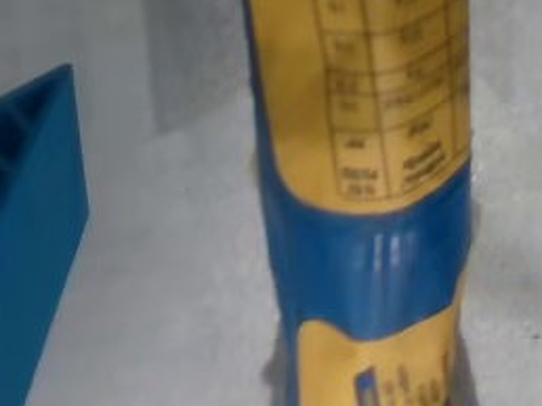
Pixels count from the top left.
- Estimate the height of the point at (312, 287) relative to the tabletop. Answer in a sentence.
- It's 1.1 inches up.
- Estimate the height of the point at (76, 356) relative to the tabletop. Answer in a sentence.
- Its height is 0.0 inches.
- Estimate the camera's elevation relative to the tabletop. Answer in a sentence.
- It's 7.6 inches up.
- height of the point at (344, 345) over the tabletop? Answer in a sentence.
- It's 1.2 inches up.
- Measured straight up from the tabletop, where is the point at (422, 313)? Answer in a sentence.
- Its height is 1.3 inches.
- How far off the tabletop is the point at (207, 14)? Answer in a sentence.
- Its height is 0.0 inches.
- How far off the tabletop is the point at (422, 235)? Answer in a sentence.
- Its height is 1.3 inches.
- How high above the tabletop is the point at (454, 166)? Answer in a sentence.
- Its height is 1.1 inches.
